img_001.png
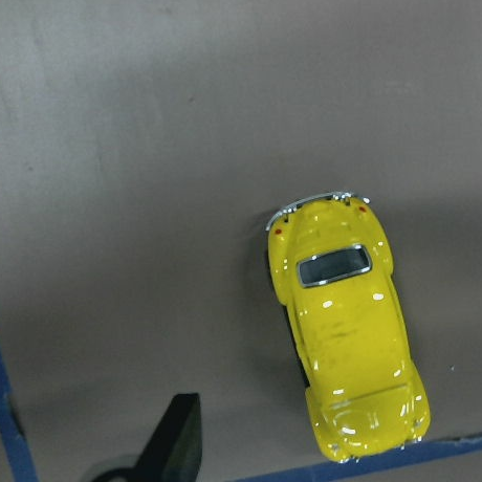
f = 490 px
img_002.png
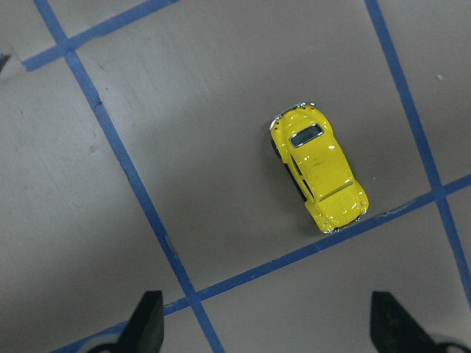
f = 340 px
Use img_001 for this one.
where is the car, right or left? Right.
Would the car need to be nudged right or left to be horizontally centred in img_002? Left.
